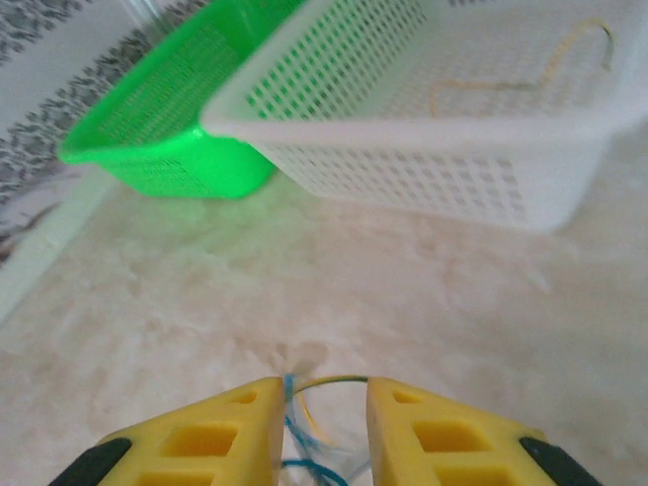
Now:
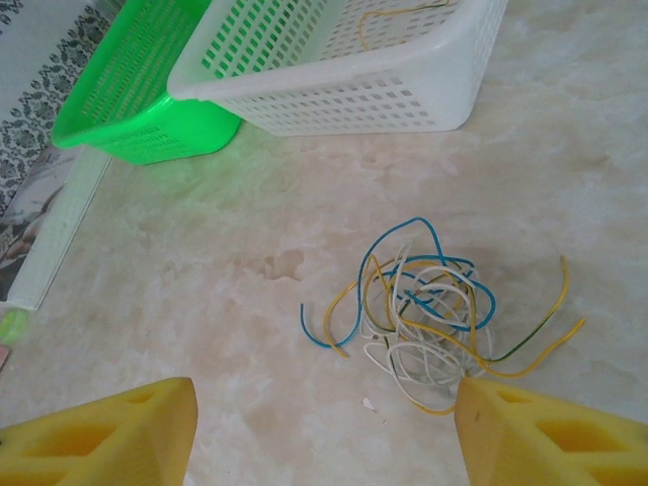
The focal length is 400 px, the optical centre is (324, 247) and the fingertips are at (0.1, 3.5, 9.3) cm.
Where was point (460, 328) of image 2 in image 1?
out of view
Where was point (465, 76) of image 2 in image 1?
[585, 174]
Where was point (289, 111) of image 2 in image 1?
[340, 172]
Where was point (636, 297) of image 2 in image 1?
out of view
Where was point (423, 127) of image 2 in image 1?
[507, 221]
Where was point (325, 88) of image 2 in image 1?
[400, 155]
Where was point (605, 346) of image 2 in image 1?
out of view
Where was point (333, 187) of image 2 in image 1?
[377, 271]
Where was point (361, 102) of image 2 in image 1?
[441, 179]
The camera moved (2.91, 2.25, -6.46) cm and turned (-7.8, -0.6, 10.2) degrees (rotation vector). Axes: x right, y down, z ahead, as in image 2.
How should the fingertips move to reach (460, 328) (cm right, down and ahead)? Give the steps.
Match in image 1: out of view, so can't triangulate
Depth by eye ≈ 21.5 cm
Right of the camera = (x − centre x) × depth / focal length = (460 − 324) × 21.5 / 400 = 7.3 cm
Down from the camera = (y − centre y) × depth / focal length = (328 − 247) × 21.5 / 400 = 4.4 cm
Offset = (right, down, depth) − fingertips = (7.3, 4.4, 21.5) − (0.1, 3.5, 9.3) = (7.2, 0.9, 12.2) cm
Between the fingers? no
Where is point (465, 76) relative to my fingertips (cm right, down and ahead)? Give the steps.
Match in image 1: (585, 174)
Lens distortion: small
Without the rotation = (585, 174) rotated by (7.8, 0.6, -10.2) degrees = (580, 67)
Shift in x = 580 − 465 = 115 px
Pixels from centre = 580 − 324 = 256 px
Depth = (focal length × move right − pixels from centre × move ahead) / shift = (400 × 2.91 − 256 × (-6.46)) / 115 = (1164 − (-1653.76)) / 115 = 2817.76 / 115 = 24.5 cm
Right of the camera = (x − centre x) × depth / focal length = (465 − 324) × 24.5 / 400 = 8.6 cm
Down from the camera = (y − centre y) × depth / focal length = (76 − 247) × 24.5 / 400 = -10.5 cm
Offset = (right, down, depth) − fingertips = (8.6, -10.5, 24.5) − (0.1, 3.5, 9.3) = (8.5, -14.0, 15.2) cm
Between the fingers? no
